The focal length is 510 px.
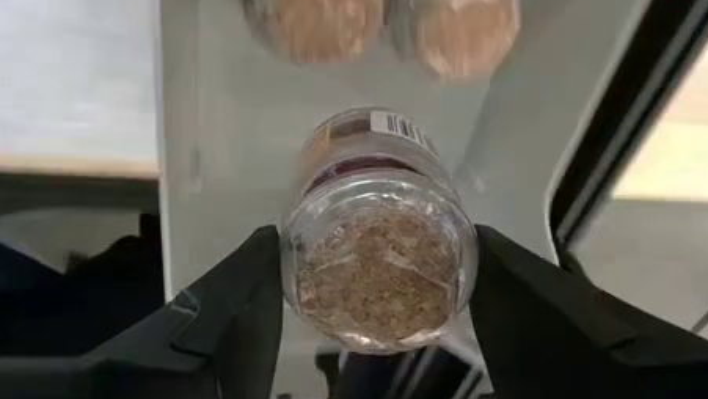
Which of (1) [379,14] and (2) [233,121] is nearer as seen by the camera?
(1) [379,14]

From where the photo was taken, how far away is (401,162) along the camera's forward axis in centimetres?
10.3

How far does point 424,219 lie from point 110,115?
0.509 ft

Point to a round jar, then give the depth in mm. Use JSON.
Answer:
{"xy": [379, 241], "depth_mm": 92}

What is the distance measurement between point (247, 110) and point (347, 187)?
4.77 inches

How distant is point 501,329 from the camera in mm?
91

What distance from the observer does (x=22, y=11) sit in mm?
164

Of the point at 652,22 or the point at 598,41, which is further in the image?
the point at 652,22

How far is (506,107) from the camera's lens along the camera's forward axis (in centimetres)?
21.4

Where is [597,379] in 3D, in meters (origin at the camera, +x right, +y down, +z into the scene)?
(0.031, 0.023, 0.066)

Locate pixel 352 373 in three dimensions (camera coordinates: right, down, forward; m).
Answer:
(-0.002, 0.120, 0.364)

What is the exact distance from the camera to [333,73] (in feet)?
0.657

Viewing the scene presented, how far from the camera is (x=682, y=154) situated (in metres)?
0.282

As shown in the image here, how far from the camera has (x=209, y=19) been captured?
17.5 cm

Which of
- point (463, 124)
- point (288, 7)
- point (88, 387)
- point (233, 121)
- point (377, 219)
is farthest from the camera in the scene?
point (463, 124)

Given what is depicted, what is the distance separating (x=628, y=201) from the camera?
300 millimetres

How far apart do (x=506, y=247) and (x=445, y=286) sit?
1.4 cm

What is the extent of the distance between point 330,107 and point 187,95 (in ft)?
0.187
